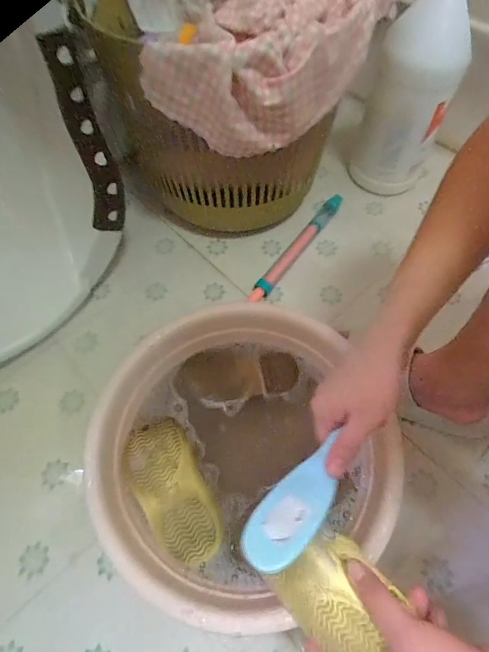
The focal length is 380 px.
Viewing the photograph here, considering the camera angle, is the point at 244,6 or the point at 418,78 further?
the point at 418,78

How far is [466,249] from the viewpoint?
343 millimetres

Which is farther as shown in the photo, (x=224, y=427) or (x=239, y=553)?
(x=224, y=427)

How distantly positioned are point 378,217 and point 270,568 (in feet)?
2.18

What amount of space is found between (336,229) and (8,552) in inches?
29.01

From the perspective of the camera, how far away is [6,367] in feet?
2.08

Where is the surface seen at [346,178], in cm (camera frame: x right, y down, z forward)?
(20.9, -30.2, 78.5)

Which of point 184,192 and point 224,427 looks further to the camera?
point 184,192

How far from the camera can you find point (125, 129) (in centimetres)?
56.3

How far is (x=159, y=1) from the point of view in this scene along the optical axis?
1.990ft

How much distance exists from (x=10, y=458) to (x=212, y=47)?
2.007 feet

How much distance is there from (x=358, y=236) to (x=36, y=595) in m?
0.76

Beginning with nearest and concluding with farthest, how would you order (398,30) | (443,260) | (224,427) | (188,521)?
(443,260) < (188,521) < (224,427) < (398,30)

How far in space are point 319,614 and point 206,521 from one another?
6.11 inches

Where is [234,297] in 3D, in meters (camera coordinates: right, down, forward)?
(-0.018, -0.052, 0.692)

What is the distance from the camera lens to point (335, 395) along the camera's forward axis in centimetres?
35.6

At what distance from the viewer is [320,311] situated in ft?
2.22

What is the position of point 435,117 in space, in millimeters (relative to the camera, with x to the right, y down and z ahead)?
(327, -358, 656)

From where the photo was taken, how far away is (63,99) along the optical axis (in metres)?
0.47

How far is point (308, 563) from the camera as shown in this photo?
33.5cm

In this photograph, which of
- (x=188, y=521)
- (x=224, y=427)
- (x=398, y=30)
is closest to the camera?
(x=188, y=521)

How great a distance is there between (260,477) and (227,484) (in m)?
0.04

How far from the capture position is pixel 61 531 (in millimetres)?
522
